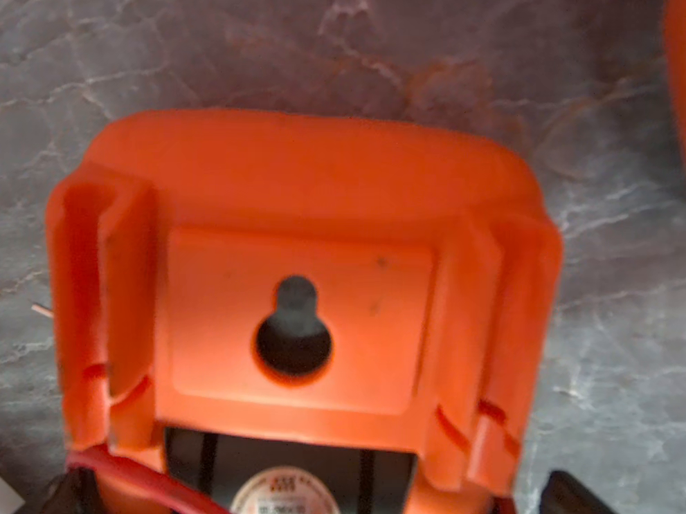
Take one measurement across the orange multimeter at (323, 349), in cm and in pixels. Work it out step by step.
True span: about 6.8 cm
Edges: (53, 300), (533, 388)
Span in the image = sqrt((533 - 53)^2 + (388 - 300)^2) = 488 px
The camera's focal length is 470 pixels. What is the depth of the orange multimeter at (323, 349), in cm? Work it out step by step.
Distance = focal length * true span / span in the image = 470 * 6.8 / 488 = 6.5 cm
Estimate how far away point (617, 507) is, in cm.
13.4
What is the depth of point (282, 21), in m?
0.089
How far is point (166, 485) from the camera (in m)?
0.073
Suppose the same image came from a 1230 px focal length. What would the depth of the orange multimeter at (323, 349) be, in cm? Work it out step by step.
Distance = focal length * true span / span in the image = 1230 * 6.8 / 488 = 17.1 cm
